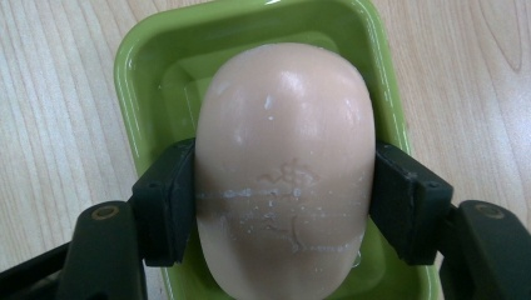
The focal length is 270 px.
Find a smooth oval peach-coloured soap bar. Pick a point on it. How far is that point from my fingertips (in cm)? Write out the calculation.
Where the fingertips would meet: at (286, 165), depth ≈ 11.2 cm
Smooth oval peach-coloured soap bar: at (284, 146), depth ≈ 7.3 cm
Forward = object depth − fingertip depth = 7.3 − 11.2 = -3.9 cm
Right of the fingertips ≈ -0.3 cm
Down from the fingertips ≈ -0.7 cm
Total distance = √(forward² + right² + down²) = √((-3.9)² + (-0.3)² + (-0.7)²) = 4.0 cm
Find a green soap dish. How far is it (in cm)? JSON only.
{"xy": [182, 43], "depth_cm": 10.1}
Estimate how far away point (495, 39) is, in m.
0.131
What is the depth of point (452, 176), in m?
0.130
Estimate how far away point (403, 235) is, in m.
0.073
